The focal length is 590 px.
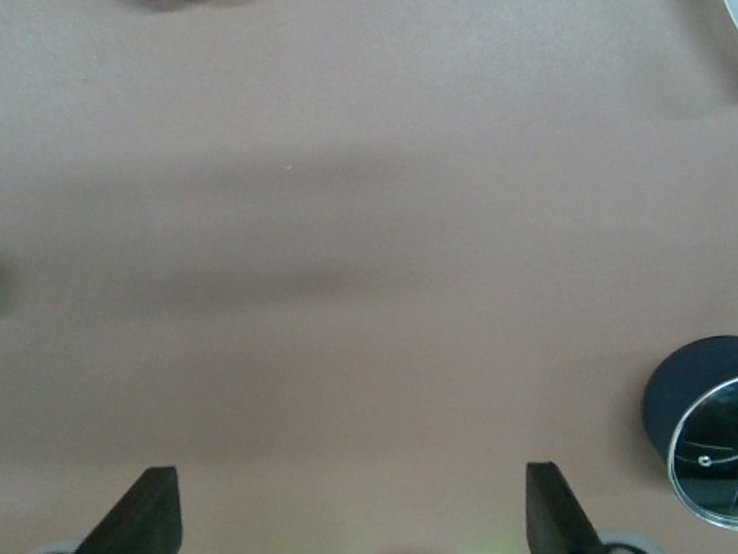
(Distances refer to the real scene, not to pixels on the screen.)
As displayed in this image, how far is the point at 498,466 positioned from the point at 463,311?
0.192m

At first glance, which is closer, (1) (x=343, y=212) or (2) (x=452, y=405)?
(1) (x=343, y=212)

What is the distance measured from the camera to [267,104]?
54.4 cm

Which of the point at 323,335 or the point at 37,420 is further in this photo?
the point at 37,420

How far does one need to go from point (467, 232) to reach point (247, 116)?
9.28 inches

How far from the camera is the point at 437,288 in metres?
0.590

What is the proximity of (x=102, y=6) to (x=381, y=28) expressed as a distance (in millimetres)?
251

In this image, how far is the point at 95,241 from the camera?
1.979ft

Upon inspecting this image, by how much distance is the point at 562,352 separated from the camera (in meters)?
0.604

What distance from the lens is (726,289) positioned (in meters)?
0.568

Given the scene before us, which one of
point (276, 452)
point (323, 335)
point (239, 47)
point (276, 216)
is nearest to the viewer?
point (239, 47)

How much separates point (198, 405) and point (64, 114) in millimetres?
326

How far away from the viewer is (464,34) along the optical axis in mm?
509

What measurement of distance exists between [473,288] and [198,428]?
13.50 inches

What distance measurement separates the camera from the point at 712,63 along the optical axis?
0.499m

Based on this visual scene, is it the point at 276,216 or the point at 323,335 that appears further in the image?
the point at 323,335

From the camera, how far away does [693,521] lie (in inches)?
26.03

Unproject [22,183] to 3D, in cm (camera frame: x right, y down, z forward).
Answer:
(-34.2, -9.3, 58.9)

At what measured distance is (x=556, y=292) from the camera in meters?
0.582

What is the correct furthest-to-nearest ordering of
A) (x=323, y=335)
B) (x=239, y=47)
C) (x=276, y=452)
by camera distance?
1. (x=276, y=452)
2. (x=323, y=335)
3. (x=239, y=47)

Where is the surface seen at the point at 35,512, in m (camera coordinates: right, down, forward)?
(-0.398, 0.281, 0.726)

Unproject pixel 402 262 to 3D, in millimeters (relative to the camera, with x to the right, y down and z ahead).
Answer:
(34, -15, 584)

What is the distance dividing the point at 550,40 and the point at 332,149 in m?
0.219
